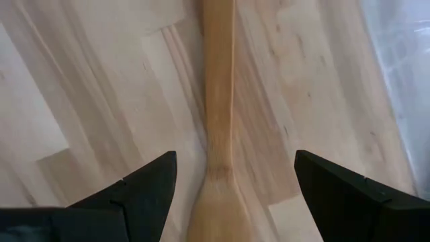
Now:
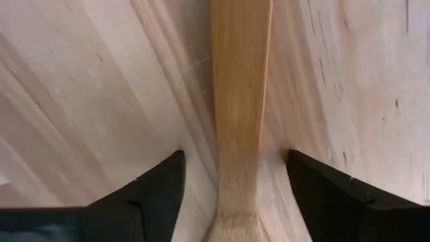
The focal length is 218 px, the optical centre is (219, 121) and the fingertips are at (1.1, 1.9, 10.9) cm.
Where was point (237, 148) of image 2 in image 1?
[218, 116]
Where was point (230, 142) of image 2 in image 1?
[214, 115]
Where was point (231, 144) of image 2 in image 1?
[215, 116]
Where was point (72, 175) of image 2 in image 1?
[112, 140]
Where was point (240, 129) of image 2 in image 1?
[220, 107]
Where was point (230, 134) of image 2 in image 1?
[214, 109]
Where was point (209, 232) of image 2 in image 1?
[201, 184]
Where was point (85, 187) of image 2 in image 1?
[119, 152]
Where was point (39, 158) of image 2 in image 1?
[94, 129]
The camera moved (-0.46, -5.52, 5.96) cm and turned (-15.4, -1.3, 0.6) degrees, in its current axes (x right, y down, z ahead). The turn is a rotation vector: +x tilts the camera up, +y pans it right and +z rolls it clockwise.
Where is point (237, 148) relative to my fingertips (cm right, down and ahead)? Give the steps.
Same point in image 1: (218, 116)
Lens distortion: small
Without the rotation = (218, 116) rotated by (15.4, 1.3, -0.6) degrees = (223, 56)
Disparity in y = 56 − 148 = -92 px
Pixels from centre = 56 − 121 = -65 px
Depth = (focal length × move down − pixels from centre × move ahead) / disparity = (218 × (-5.52) − (-65) × 5.96) / (-92) = (-1203.36 − (-387.4)) / (-92) = -815.96 / (-92) = 8.9 cm
Right of the camera = (x − centre x) × depth / focal length = (237 − 219) × 8.9 / 218 = 0.7 cm
Down from the camera = (y − centre y) × depth / focal length = (148 − 121) × 8.9 / 218 = 1.1 cm
From the fingertips = (right, down, depth) − fingertips = (0.7, 1.1, 8.9) − (1.1, 1.9, 10.9) = (-0.4, -0.8, -2.0) cm
Between the fingers? maybe
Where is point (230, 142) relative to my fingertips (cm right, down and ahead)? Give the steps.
Same point in image 1: (214, 115)
Lens distortion: small
Without the rotation = (214, 115) rotated by (15.4, 1.3, -0.6) degrees = (218, 54)
Disparity in y = 54 − 142 = -88 px
Pixels from centre = 54 − 121 = -67 px
Depth = (focal length × move down − pixels from centre × move ahead) / disparity = (218 × (-5.52) − (-67) × 5.96) / (-88) = (-1203.36 − (-399.32)) / (-88) = -804.04 / (-88) = 9.1 cm
Right of the camera = (x − centre x) × depth / focal length = (230 − 219) × 9.1 / 218 = 0.5 cm
Down from the camera = (y − centre y) × depth / focal length = (142 − 121) × 9.1 / 218 = 0.9 cm
From the fingertips = (right, down, depth) − fingertips = (0.5, 0.9, 9.1) − (1.1, 1.9, 10.9) = (-0.6, -1.0, -1.8) cm
Between the fingers? maybe
